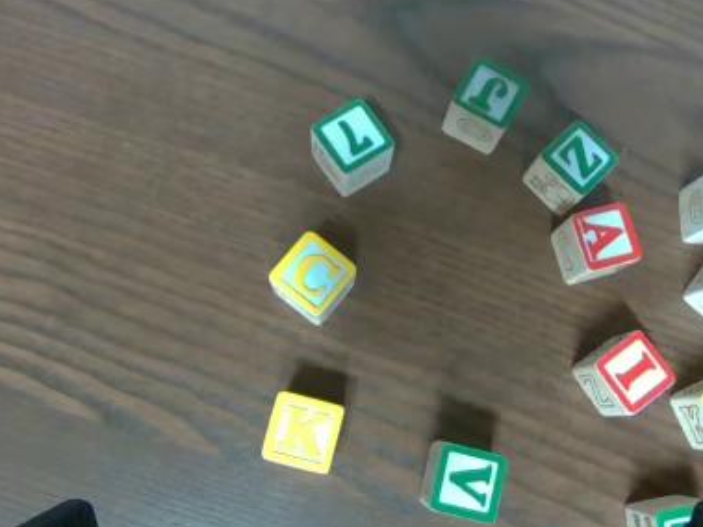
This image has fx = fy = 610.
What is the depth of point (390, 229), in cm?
31.2
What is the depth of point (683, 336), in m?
0.316
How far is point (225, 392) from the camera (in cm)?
29.1
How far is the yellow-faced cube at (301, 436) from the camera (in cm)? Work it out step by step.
True span ≈ 3.0 cm
Opposite edges: (293, 467), (311, 399)
Apparent span = √((311 - 293)² + (467 - 399)²) = 70 px
Depth = focal length · true span / apparent span = 610 · 3.0 / 70 = 26.1 cm
